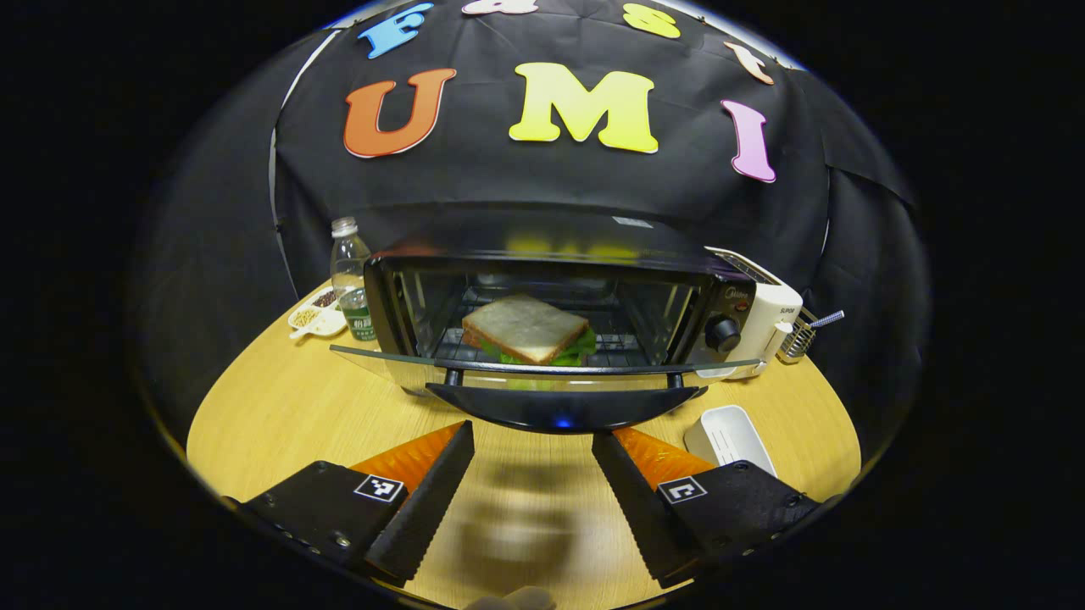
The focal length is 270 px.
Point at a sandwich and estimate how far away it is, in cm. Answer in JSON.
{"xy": [525, 329], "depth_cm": 28.2}
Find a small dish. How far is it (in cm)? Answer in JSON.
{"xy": [323, 318], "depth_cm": 37.6}
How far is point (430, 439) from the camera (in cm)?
11.2
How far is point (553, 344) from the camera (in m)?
0.265
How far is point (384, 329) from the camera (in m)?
0.219
